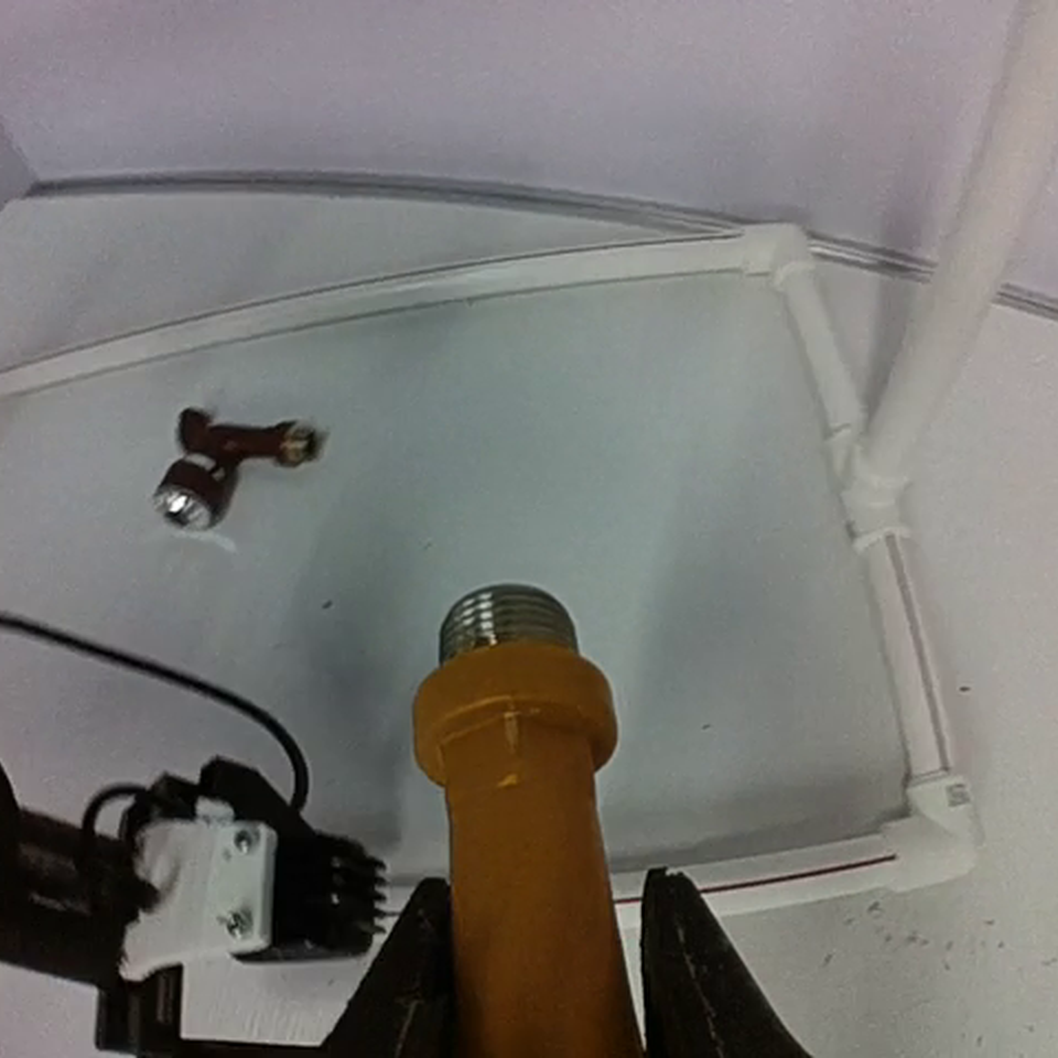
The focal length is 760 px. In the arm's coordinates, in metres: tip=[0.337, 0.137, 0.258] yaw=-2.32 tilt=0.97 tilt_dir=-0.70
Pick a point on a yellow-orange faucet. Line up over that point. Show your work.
Yellow-orange faucet: at (516, 726)
Spot straight below the gripper: (569, 910)
Error right in the picture ~ -0.005 m
Error up in the picture ~ 0.023 m
Picture right, in the arm's axes = (cos(yaw), sin(yaw)) = (cos(-2.32), sin(-2.32)) = (-0.681, -0.732)
Picture up, in the arm's axes = (-sin(yaw), cos(yaw)) = (0.732, -0.681)
Move = error right * picture right + error up * picture up = -0.005 * (-0.681, -0.732) + 0.023 * (0.732, -0.681) = (0.020, -0.012) m
Target = tip + move = (0.337, 0.137) + (0.020, -0.012) = (0.357, 0.125) m
Length of the move = sqrt(0.020**2 + (-0.012)**2) = 0.023 m
Lined up to begin with (within 0.02 m)? 0.023 >= 0.02, so no
